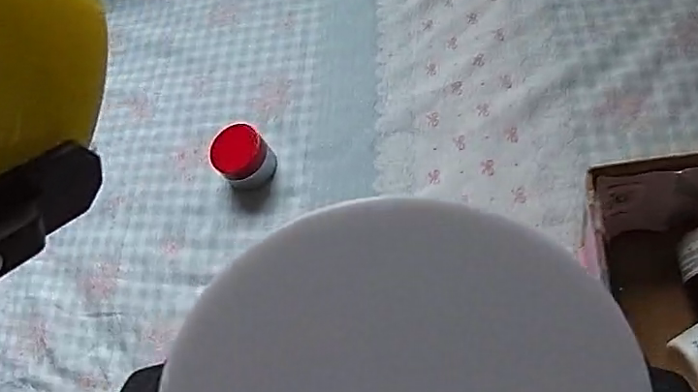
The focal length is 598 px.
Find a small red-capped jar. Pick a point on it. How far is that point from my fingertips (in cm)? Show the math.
Where the fingertips would meet: at (407, 322), depth ≈ 12.9 cm
Small red-capped jar: at (242, 156), depth ≈ 50.5 cm
Forward = object depth - fingertip depth = 50.5 - 12.9 = 37.6 cm
Right of the fingertips ≈ -14.0 cm
Down from the fingertips ≈ -3.8 cm
Straight-line distance = sqrt(forward^2 + right^2 + down^2) = sqrt(37.6^2 + (-14.0)^2 + (-3.8)^2) = 40.3 cm
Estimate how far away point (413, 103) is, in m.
0.54
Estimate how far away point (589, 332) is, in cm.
7.6
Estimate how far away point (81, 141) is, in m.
0.12
